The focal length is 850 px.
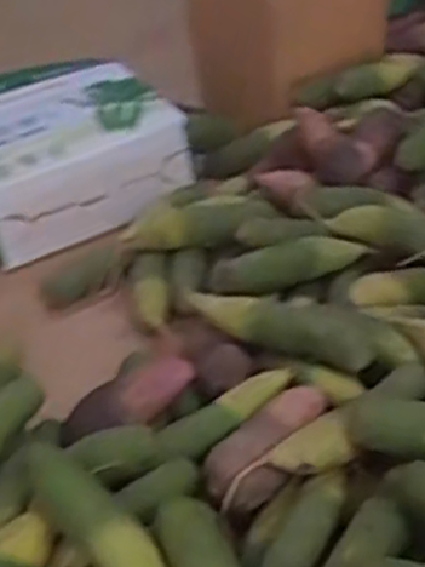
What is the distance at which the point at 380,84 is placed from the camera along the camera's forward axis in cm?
158.3

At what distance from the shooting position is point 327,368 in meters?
0.948

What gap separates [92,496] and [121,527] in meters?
0.051

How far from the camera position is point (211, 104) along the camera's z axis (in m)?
1.846

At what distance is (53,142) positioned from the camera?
1459 millimetres

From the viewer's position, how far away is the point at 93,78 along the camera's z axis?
1534 millimetres

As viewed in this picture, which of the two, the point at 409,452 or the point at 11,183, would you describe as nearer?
the point at 409,452

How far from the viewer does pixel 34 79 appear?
5.192 ft

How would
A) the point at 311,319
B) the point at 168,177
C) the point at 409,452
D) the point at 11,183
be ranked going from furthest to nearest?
the point at 168,177 → the point at 11,183 → the point at 311,319 → the point at 409,452

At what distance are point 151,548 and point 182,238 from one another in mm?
609

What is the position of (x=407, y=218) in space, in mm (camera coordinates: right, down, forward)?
(283, -92, 1237)

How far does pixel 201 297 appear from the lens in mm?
1064

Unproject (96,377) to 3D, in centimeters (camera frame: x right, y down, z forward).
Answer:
(-16.3, 13.4, 120.2)

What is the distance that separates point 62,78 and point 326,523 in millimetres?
1027

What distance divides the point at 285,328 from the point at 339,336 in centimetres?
6.5

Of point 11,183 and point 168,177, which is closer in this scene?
point 11,183

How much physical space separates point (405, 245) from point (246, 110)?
647mm

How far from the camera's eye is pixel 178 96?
198.1 centimetres

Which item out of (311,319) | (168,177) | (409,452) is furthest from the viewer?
(168,177)

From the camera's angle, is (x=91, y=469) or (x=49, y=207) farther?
(x=49, y=207)

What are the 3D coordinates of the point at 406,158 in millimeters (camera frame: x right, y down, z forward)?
(321, -203, 1423)

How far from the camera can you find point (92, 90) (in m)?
1.518

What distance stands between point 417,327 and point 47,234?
2.102 ft
